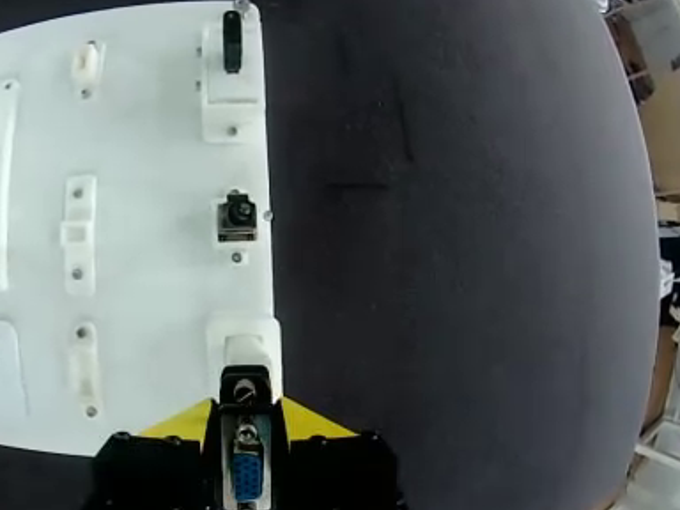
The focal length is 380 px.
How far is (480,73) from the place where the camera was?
0.783 feet

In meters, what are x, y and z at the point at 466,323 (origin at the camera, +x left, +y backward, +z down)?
(-0.081, -0.224, 0.041)

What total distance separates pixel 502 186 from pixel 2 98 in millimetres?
312

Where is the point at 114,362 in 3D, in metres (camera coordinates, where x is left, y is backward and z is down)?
(0.107, -0.152, 0.053)

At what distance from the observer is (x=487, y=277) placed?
0.755 feet

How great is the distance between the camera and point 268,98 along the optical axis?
0.19 metres

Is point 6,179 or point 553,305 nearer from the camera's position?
point 6,179

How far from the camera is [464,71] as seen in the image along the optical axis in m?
0.23

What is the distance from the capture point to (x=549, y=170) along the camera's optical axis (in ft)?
0.84

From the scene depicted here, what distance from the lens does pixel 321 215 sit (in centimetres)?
19.6

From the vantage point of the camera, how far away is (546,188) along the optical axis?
0.25 metres

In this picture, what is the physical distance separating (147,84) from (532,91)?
27.8 cm

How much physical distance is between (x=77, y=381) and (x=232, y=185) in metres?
0.13

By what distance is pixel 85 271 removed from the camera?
0.15m

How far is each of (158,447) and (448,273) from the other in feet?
0.62

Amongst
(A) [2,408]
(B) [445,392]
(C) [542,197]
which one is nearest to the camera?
(A) [2,408]

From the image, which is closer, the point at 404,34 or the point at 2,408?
the point at 2,408

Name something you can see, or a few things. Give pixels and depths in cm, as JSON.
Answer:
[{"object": "white socket block", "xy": [245, 346], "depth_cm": 13.7}, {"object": "multi-pin plug", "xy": [245, 477], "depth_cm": 8.7}]
